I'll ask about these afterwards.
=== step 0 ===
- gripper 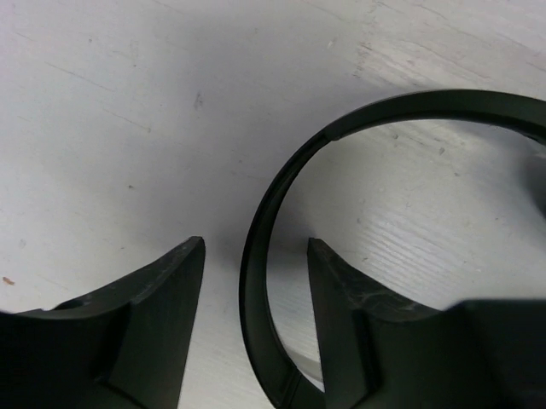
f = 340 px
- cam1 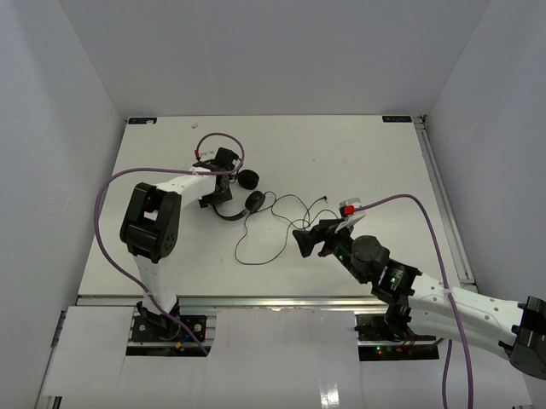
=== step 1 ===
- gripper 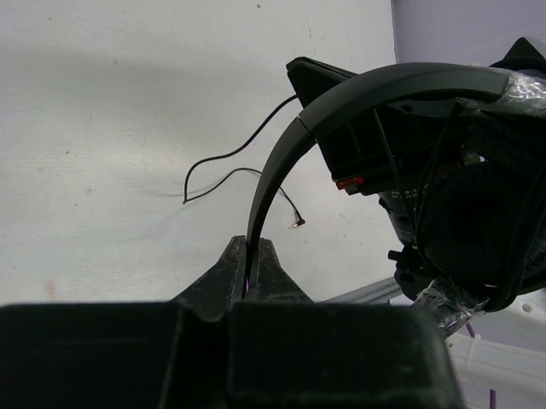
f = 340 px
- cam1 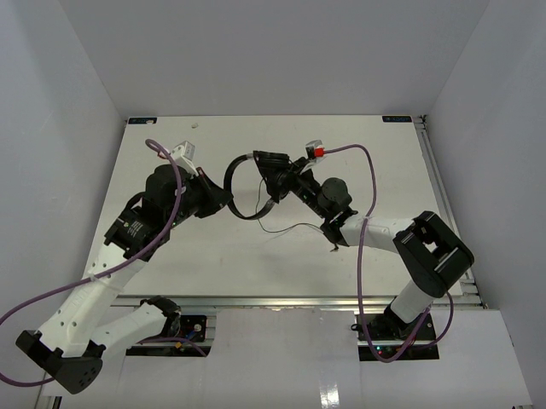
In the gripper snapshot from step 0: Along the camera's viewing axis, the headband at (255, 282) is 158 mm out.
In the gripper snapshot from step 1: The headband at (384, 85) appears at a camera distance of 99 mm.
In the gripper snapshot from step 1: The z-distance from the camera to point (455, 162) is 215 mm.
